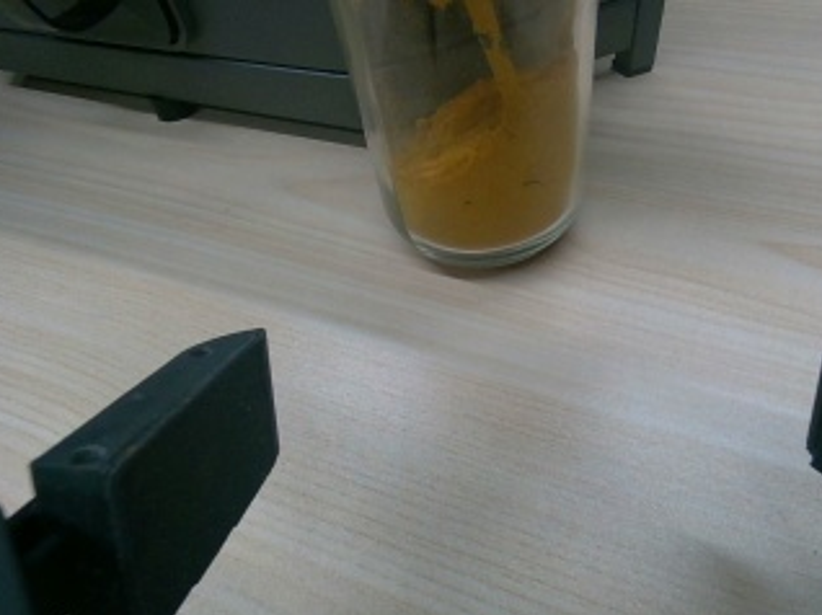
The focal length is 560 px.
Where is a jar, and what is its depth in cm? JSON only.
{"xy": [471, 68], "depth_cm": 11.8}
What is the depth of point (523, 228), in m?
0.148
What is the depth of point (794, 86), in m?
0.217
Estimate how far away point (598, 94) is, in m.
0.221
